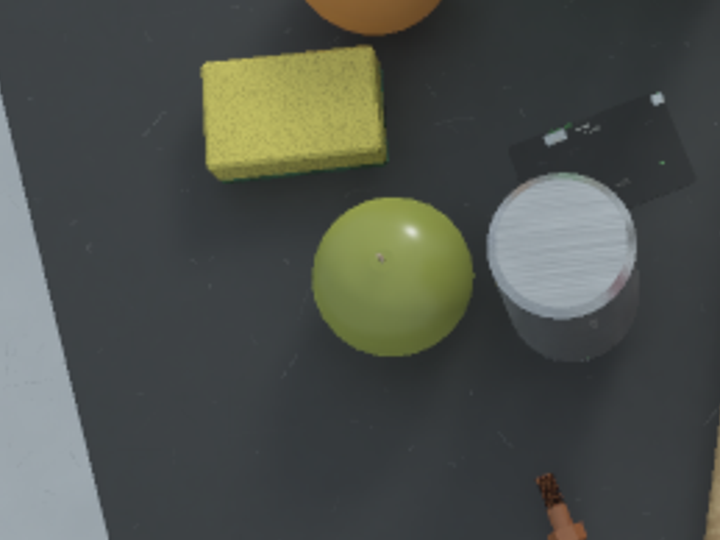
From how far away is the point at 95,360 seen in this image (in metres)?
0.88

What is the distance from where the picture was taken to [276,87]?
0.87 m

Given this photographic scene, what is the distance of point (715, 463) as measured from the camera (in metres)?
0.80

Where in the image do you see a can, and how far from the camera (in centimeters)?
[565,265], 72.7 centimeters

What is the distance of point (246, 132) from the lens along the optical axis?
863 millimetres

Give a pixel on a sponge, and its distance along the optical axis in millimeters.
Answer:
[293,115], 861 millimeters

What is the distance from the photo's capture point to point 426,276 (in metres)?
0.79
